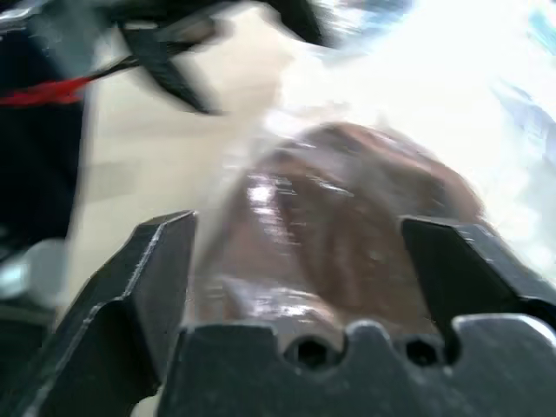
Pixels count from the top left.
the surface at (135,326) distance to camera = 6 cm.
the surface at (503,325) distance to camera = 5 cm.
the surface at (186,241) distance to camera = 9 cm.
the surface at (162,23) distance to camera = 18 cm.
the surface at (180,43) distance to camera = 19 cm.
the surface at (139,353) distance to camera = 7 cm.
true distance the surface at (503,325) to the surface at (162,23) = 20 cm.
